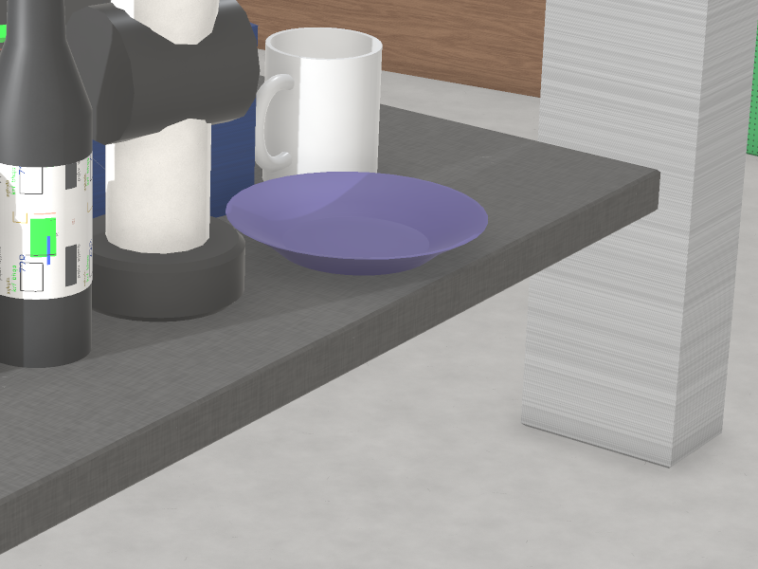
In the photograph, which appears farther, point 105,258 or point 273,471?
point 273,471

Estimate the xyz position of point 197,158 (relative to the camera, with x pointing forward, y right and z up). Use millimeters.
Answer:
(1650, -103, 71)

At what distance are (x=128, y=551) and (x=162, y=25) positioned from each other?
1475mm

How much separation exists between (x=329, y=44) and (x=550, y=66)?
1.313 meters

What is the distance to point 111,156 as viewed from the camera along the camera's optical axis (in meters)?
1.652

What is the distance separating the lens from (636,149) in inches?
124.57

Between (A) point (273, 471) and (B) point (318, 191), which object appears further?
(A) point (273, 471)

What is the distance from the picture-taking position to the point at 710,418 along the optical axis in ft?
10.871

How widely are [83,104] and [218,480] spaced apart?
166.2 centimetres

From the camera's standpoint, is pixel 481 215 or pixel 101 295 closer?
pixel 101 295

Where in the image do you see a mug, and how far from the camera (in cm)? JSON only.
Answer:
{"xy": [318, 102], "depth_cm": 184.4}

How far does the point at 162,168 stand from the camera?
1.640 m

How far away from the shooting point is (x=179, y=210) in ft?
5.421

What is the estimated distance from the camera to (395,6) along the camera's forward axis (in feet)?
15.180

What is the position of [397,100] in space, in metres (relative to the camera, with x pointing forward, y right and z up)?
(4.526, 0.029, 0.287)

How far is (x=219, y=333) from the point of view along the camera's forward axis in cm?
164.1

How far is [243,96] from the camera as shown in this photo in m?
1.646

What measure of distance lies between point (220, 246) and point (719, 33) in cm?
152.2
